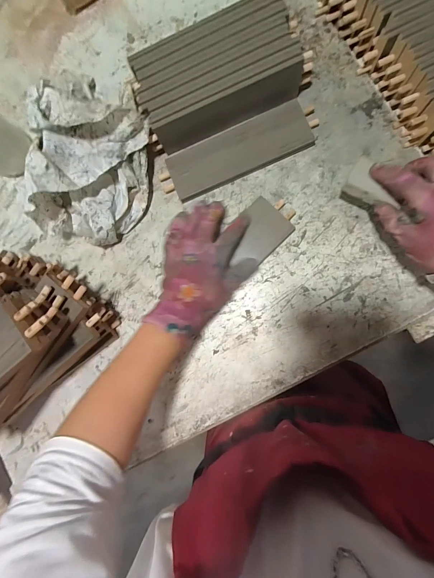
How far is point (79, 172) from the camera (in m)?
0.317
